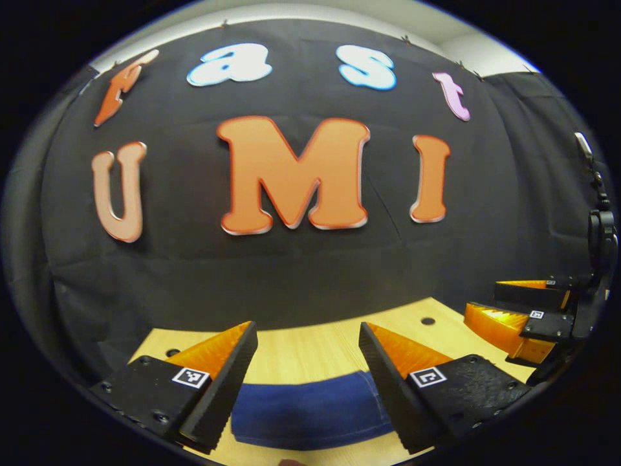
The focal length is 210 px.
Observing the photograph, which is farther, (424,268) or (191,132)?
(424,268)

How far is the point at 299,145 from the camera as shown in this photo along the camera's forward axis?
50.2cm

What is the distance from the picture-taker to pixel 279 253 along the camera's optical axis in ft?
1.913

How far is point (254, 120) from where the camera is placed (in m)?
0.442

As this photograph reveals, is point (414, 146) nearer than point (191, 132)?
No

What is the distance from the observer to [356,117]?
0.513 meters

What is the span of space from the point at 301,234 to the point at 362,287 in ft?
1.020

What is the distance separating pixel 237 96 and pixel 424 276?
37.55 inches

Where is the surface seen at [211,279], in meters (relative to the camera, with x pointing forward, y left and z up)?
(0.559, 0.300, -0.159)

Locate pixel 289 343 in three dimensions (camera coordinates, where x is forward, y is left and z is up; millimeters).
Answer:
(582, 68, -411)

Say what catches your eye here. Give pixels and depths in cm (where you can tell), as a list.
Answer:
- jeans (309, 414)
- worktop (314, 352): 53.3 cm

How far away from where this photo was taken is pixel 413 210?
60.6 centimetres

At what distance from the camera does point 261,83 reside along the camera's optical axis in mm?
412

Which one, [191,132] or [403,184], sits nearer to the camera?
[191,132]

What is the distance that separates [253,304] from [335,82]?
85.3cm

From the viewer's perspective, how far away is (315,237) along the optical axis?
0.588 m

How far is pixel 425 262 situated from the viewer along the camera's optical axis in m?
0.711

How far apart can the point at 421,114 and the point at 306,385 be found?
1.028 metres
